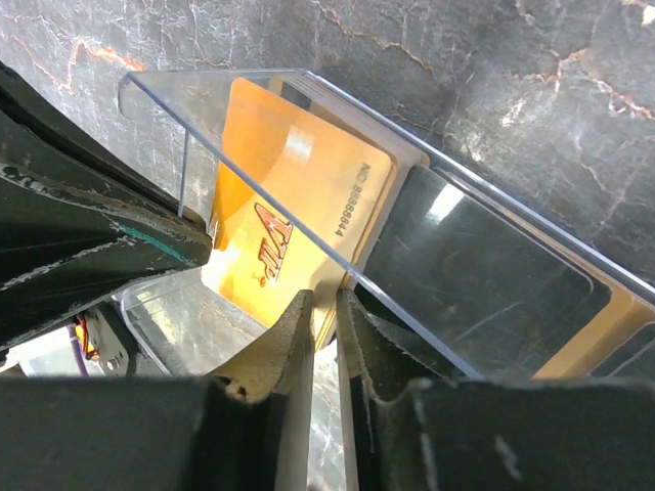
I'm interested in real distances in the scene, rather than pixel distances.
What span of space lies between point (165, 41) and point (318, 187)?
0.122 m

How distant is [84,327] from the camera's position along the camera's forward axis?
395 mm

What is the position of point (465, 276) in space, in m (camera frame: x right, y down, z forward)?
(0.040, 0.009, 0.128)

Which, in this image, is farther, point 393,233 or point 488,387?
point 393,233

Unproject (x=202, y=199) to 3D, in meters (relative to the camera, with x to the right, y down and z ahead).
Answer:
(-0.062, -0.023, 0.219)

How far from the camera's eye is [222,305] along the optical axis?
239mm

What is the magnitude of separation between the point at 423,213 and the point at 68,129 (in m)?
0.100

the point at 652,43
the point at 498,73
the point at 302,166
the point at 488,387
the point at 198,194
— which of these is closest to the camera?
the point at 488,387

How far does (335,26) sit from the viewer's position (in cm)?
13.6

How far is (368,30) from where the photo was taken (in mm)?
129

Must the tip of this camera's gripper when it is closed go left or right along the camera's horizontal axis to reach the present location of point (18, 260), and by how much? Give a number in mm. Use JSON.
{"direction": "left", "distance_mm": 80}

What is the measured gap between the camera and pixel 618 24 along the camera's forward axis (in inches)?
3.55

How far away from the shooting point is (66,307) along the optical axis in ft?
0.438

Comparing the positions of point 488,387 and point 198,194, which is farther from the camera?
point 198,194

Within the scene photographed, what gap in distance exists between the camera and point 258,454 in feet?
0.158

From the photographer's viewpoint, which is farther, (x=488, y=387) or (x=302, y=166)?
(x=302, y=166)

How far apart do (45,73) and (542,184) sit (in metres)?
0.333

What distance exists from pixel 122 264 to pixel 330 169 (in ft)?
0.237

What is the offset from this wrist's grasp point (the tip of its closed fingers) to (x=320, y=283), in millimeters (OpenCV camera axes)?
(-1, -5, -3)

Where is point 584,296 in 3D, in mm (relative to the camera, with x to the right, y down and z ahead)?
(64, 13, 109)

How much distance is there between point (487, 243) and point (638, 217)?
3.5 cm

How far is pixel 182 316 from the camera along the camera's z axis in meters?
0.278

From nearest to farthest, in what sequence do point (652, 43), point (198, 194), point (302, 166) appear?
1. point (652, 43)
2. point (302, 166)
3. point (198, 194)

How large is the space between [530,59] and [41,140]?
0.376ft

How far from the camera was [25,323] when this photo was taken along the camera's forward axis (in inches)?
4.95

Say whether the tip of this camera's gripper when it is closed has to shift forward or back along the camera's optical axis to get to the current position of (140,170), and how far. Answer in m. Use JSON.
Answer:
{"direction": "forward", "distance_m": 0.104}

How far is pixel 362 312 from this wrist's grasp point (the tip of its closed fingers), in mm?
33
